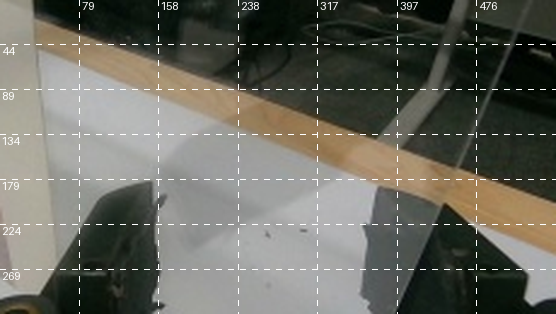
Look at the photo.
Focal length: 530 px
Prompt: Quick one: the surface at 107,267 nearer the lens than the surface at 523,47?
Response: yep

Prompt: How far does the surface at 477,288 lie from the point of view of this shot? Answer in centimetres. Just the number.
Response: 7.5

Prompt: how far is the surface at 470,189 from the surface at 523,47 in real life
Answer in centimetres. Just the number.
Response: 178.4

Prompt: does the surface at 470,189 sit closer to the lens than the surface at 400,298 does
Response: nope

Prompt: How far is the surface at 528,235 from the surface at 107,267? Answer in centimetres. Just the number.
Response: 30.2

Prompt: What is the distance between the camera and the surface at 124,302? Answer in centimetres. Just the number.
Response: 7.4

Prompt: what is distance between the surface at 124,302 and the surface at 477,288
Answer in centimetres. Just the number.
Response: 5.0

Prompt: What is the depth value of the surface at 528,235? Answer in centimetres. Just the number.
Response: 32.1

